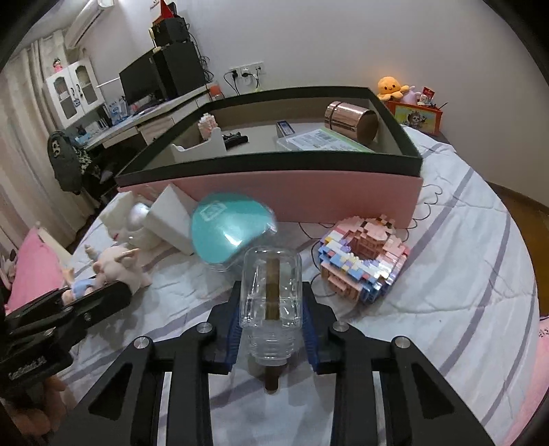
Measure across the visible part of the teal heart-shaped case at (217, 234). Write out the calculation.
Real size: about 5.1 cm
Edge pixels: (196, 253), (256, 201)
Size in the image = sqrt((256 - 196)^2 + (253 - 201)^2) = 79 px
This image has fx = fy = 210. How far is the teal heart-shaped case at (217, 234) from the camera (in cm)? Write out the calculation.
Distance from the camera = focal length * real size / size in the image = 210 * 5.1 / 79 = 13.6 cm
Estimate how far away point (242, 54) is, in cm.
98.2
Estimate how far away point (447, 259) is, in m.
0.110
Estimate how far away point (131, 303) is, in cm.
13.8
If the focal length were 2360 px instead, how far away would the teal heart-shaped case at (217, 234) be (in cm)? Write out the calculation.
Distance from the camera = focal length * real size / size in the image = 2360 * 5.1 / 79 = 152.4 cm
